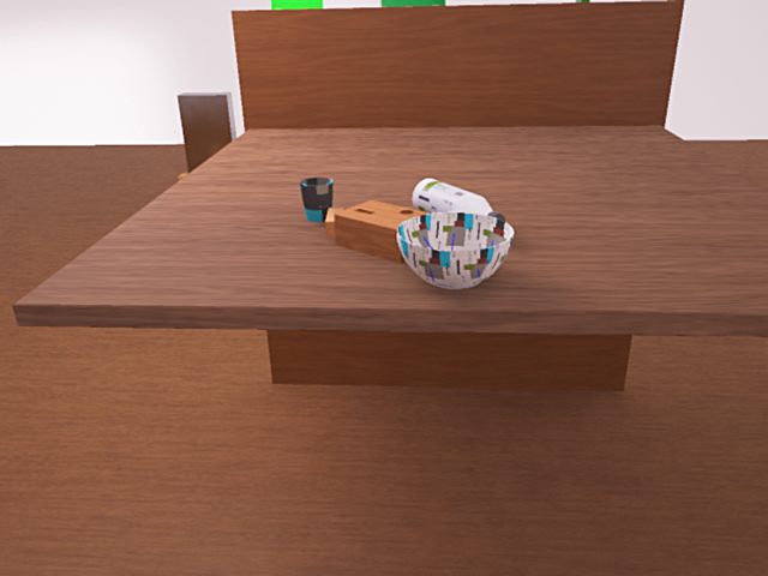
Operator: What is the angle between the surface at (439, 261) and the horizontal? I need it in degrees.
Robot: ~79°
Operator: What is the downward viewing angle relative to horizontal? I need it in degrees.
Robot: ~25°
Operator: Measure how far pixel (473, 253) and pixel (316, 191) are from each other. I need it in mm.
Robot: ~352 millimetres
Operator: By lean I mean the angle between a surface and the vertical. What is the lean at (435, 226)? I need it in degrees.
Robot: ~14°
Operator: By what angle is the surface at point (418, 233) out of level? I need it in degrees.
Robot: ~72°
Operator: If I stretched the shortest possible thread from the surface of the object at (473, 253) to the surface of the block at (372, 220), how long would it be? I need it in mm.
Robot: ~11 millimetres
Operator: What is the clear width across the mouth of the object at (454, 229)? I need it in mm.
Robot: ~137 millimetres
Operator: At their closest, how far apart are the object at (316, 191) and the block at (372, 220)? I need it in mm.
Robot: ~79 millimetres
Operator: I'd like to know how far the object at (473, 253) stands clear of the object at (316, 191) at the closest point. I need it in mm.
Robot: ~214 millimetres
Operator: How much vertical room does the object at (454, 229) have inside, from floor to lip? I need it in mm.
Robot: ~56 millimetres
